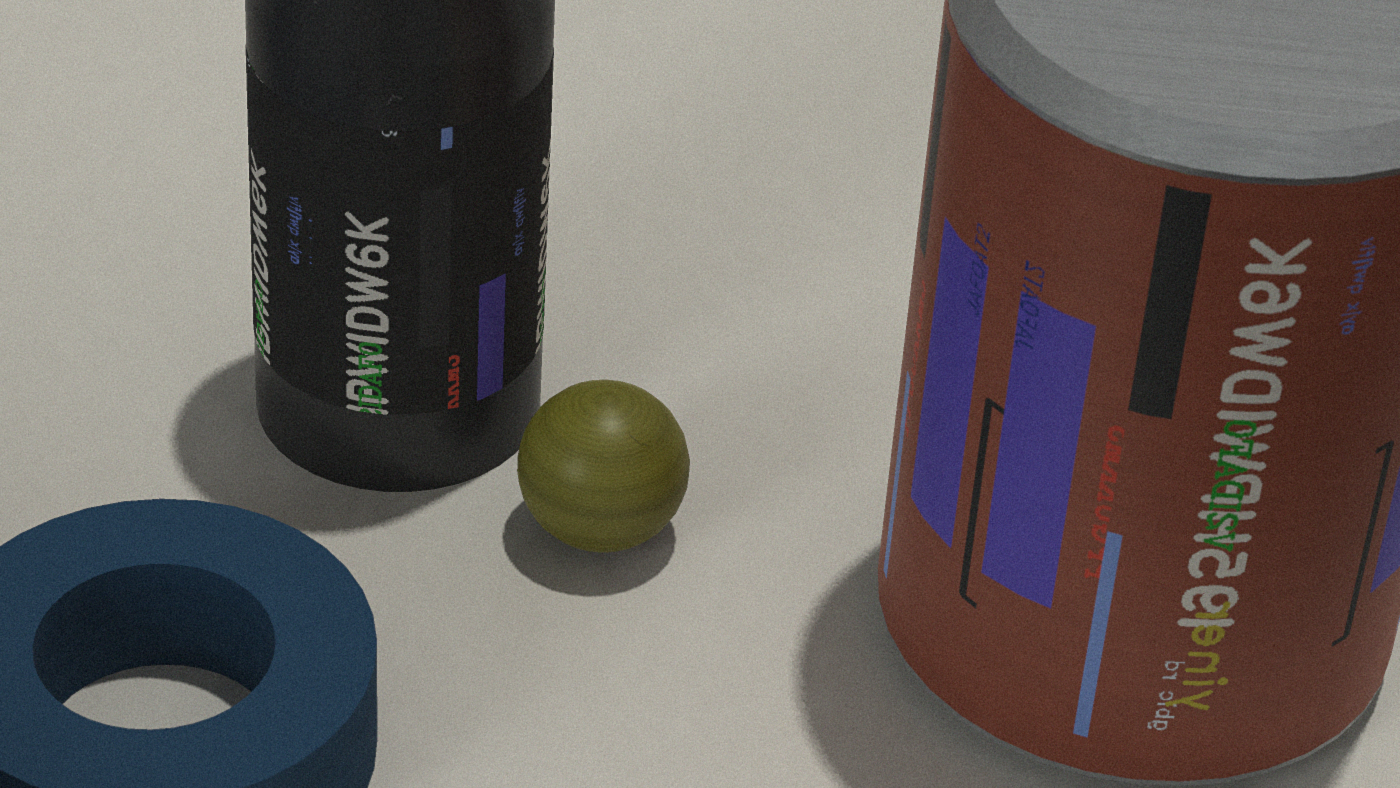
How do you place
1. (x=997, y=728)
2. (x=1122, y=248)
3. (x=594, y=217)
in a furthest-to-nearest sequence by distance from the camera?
(x=594, y=217), (x=997, y=728), (x=1122, y=248)

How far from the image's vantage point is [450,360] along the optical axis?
52.4 cm

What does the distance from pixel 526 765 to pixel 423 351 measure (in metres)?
0.065

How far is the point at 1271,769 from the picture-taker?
0.496 m

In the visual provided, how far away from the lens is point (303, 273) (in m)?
0.516

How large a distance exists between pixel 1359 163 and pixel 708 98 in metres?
0.207

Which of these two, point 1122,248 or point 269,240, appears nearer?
point 1122,248

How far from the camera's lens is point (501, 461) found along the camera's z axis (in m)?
0.543

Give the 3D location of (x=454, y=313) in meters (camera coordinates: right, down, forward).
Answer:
(-0.035, -0.012, 0.518)

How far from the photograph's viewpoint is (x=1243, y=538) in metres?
0.465

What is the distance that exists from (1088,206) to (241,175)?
20.0cm

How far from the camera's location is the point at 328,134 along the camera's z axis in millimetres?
498

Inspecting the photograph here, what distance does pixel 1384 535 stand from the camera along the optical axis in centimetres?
47.8

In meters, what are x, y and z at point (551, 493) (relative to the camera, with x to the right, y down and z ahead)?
(-0.021, 0.014, 0.516)

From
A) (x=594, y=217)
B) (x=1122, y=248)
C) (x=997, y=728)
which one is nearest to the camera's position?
(x=1122, y=248)

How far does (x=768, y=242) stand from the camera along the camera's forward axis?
0.590 meters

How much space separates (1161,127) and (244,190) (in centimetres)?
20.8

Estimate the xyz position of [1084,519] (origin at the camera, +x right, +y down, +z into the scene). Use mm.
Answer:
(50, 16, 467)

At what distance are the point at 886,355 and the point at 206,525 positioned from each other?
0.121 meters

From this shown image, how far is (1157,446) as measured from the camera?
0.456 metres

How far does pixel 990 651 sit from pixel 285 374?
4.52 inches

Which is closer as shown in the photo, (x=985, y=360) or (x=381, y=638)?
(x=985, y=360)

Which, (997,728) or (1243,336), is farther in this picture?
(997,728)
